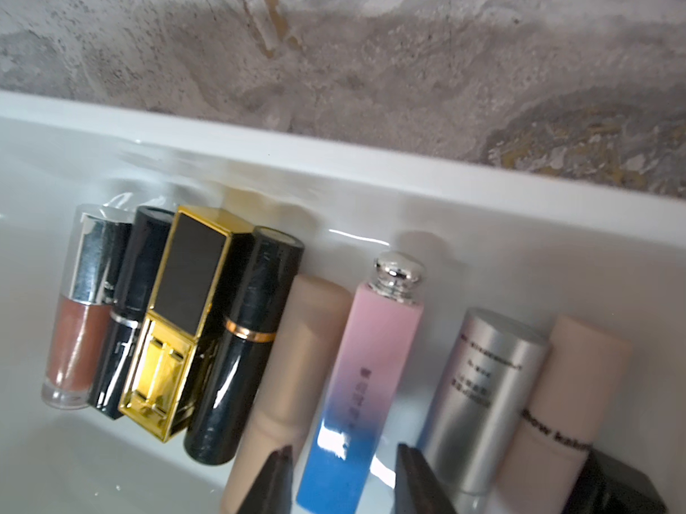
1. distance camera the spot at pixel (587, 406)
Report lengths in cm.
approximately 9.6cm
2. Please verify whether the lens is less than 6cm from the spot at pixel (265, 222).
nope
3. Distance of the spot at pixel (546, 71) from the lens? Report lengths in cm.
approximately 11.2cm
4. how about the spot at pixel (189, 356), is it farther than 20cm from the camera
nope
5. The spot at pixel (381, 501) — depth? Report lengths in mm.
approximately 134mm
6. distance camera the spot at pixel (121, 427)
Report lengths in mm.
approximately 170mm
